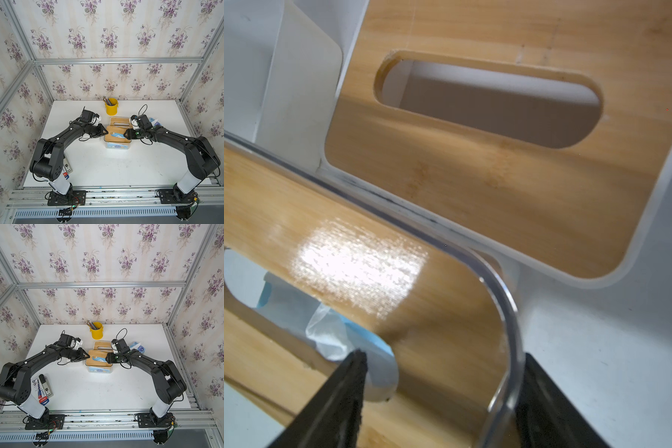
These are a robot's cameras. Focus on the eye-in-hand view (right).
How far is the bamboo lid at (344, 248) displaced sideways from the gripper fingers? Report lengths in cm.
Left by 3.4 cm.

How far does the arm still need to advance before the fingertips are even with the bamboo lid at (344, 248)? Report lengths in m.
Around 0.019 m.

